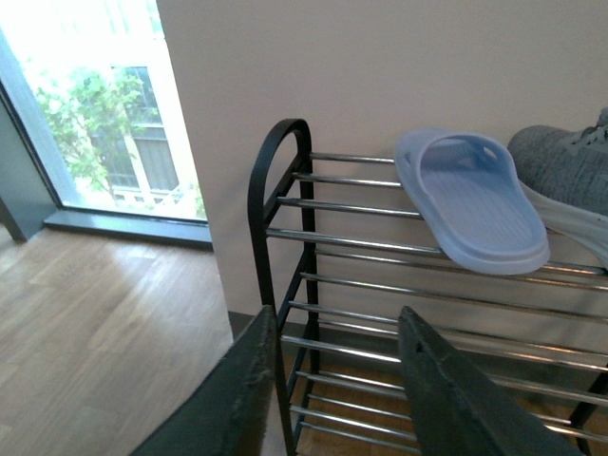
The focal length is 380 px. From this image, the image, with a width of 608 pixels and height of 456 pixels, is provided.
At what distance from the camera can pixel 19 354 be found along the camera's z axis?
3.512 ft

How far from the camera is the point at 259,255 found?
381 millimetres

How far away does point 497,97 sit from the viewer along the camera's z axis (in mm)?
436

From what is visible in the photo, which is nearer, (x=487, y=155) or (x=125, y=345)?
(x=487, y=155)

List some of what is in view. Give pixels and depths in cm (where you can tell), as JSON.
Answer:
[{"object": "shoe rack", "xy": [286, 247]}, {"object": "pale blue slipper", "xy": [470, 195], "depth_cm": 35.4}]

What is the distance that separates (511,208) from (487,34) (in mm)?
209

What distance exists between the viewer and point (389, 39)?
42.9cm

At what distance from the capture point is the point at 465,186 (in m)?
0.366

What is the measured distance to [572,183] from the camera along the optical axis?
1.017 ft

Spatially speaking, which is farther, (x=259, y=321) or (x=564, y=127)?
(x=564, y=127)

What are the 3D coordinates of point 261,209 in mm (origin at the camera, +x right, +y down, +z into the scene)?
(-40, -22, 355)

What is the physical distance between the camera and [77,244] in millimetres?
1534

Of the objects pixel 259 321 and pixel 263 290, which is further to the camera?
pixel 263 290

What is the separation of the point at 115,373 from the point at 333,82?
0.919 metres

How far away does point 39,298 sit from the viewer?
4.167ft

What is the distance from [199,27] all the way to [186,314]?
90.2 cm

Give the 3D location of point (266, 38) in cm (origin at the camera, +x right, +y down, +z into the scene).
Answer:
(-4.6, -23.6, 45.8)

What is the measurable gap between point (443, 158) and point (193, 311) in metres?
0.991
